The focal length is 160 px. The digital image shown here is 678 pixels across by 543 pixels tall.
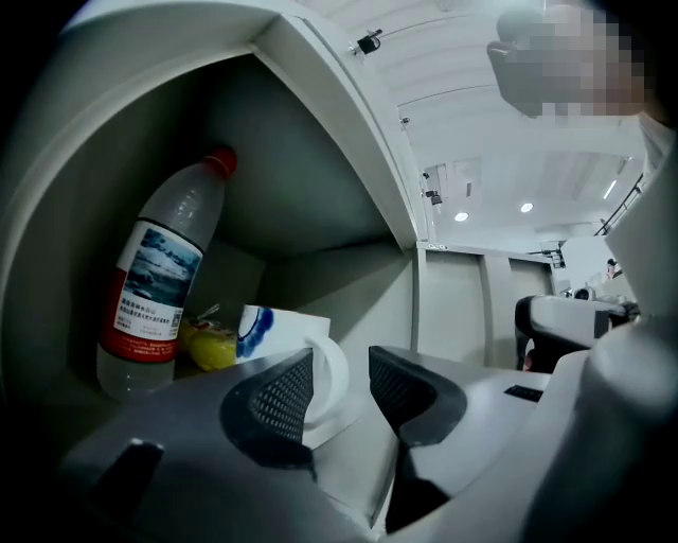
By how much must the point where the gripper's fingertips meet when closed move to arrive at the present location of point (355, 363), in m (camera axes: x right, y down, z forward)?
(0.012, 0.070, 0.084)

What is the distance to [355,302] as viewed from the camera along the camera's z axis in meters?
0.230

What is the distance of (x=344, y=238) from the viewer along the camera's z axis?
26.2 cm

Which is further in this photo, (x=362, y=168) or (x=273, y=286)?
(x=273, y=286)

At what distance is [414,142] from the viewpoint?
4.958ft

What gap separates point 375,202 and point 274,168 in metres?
0.111

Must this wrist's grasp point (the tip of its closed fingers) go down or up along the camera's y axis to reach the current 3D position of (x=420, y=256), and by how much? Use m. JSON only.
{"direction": "up", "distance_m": 0.071}

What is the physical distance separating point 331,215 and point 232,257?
0.281 metres

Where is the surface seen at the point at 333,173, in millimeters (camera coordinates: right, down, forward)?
(-7, -97, 146)

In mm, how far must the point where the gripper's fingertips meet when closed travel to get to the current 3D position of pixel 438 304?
132

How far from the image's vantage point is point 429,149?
1.398 meters

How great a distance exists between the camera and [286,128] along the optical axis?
10.4 centimetres

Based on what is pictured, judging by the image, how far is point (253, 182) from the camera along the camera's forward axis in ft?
0.539

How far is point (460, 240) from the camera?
538.9cm

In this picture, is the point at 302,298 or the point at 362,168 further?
the point at 302,298

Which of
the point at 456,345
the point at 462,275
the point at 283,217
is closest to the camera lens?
the point at 456,345

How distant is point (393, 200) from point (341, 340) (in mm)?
189

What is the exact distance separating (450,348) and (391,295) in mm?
99

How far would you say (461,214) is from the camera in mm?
4751

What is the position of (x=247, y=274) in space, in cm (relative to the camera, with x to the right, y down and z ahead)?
(-23.6, 1.0, 37.4)

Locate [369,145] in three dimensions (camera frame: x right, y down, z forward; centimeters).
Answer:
(2.0, -8.7, 9.4)

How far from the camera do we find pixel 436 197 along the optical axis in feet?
0.918

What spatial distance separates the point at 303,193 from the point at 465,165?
5.296 meters

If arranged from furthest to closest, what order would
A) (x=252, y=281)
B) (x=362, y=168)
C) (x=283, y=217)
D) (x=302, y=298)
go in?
(x=252, y=281)
(x=302, y=298)
(x=283, y=217)
(x=362, y=168)

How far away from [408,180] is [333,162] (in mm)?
122

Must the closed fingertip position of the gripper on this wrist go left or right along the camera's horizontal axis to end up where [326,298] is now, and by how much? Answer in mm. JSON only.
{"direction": "left", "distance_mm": 30}

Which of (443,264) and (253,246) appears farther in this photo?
(253,246)
